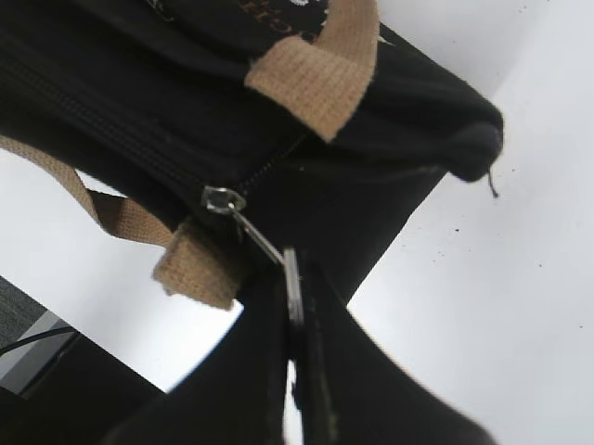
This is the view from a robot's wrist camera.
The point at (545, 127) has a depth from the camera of 26.7 cm.
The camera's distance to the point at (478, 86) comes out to 26.9 cm.
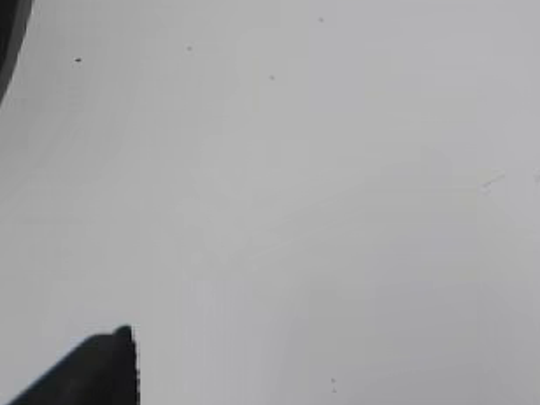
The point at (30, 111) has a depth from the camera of 43.2 cm.
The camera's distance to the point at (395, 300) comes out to 35.9 cm.
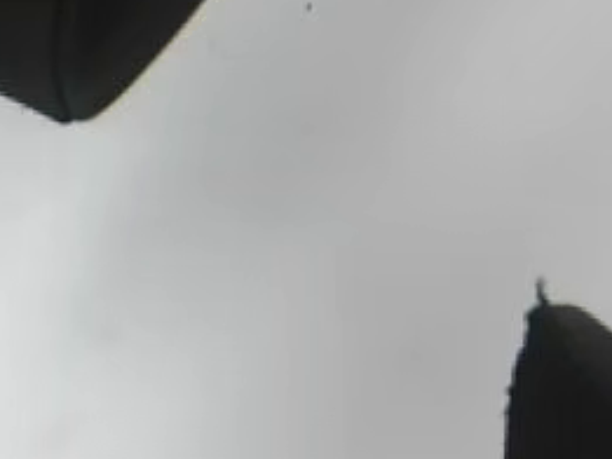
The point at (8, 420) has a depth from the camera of 38.0 cm.
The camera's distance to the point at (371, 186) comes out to 39.0 cm.
